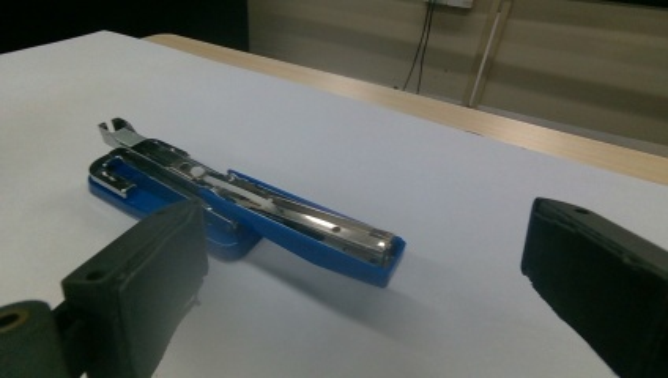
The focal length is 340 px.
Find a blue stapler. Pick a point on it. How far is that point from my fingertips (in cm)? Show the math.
Where the fingertips would meet: pixel (360, 208), depth ~ 11.2 cm
Blue stapler: pixel (147, 177), depth ~ 21.2 cm
Forward = object depth - fingertip depth = 21.2 - 11.2 = 10.0 cm
Right of the fingertips ~ -12.4 cm
Down from the fingertips ~ -1.4 cm
Distance = sqrt(forward**2 + right**2 + down**2) = sqrt(10.0**2 + (-12.4)**2 + (-1.4)**2) = 16.0 cm
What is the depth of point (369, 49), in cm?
140.4
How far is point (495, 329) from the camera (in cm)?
16.5
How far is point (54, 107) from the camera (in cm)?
32.1
